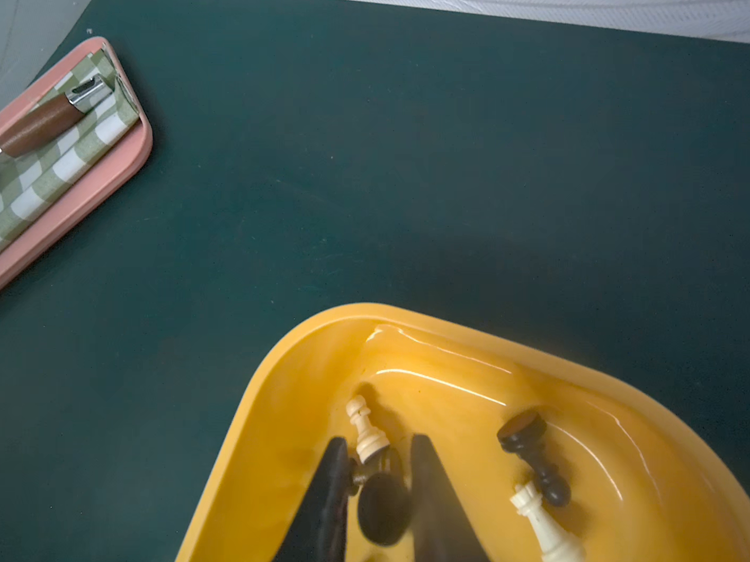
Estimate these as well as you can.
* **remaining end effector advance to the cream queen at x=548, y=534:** 1.9 cm
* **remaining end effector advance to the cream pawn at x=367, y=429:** 5.8 cm
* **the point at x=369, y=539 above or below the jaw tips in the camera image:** below
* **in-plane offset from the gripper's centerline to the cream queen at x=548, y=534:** 7.2 cm right / 6.7 cm down
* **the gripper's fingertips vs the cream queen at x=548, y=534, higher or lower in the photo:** higher
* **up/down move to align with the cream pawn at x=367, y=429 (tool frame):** 5.9 cm down
